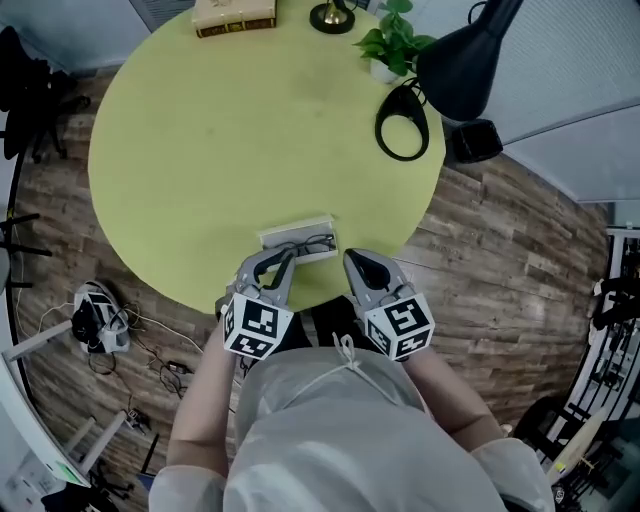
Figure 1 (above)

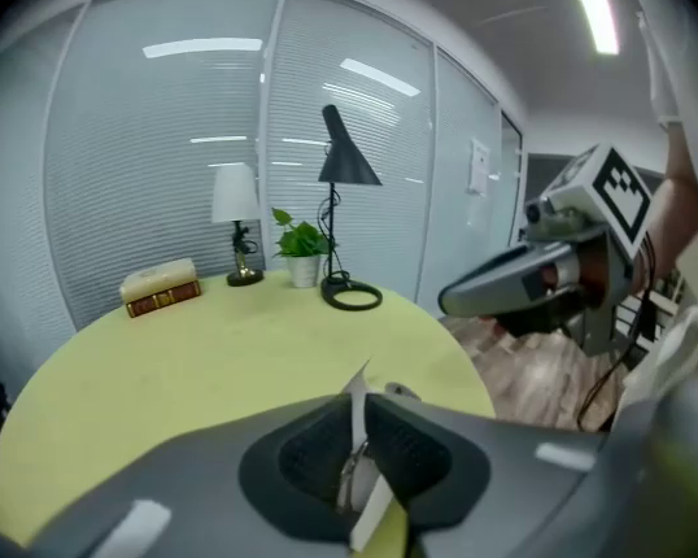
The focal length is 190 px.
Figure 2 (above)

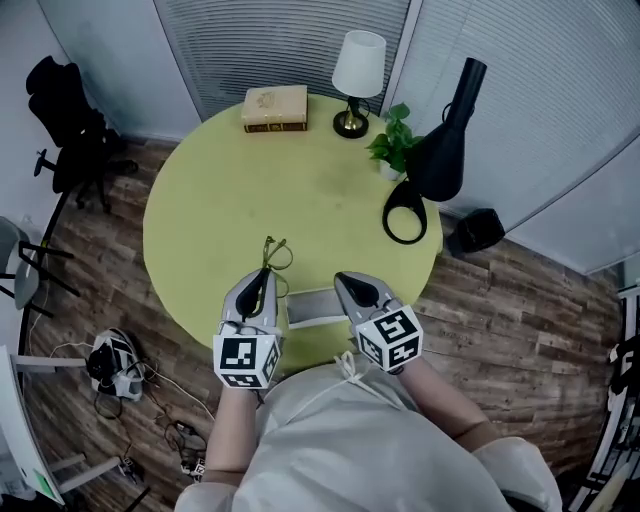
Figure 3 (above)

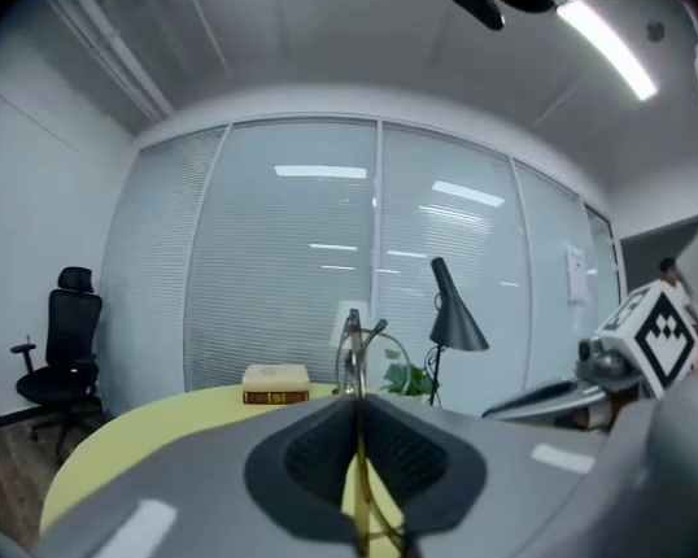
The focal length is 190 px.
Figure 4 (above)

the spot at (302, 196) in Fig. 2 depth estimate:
0.90 m.
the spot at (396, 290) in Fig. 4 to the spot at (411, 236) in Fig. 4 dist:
0.32 m.
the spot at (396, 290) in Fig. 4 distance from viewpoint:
1.00 m.
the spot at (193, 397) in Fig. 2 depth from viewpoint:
0.19 m.
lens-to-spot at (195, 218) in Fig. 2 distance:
0.69 m.
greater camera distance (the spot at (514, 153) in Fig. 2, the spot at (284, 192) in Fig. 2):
The spot at (514, 153) in Fig. 2.
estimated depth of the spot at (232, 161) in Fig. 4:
1.12 m.
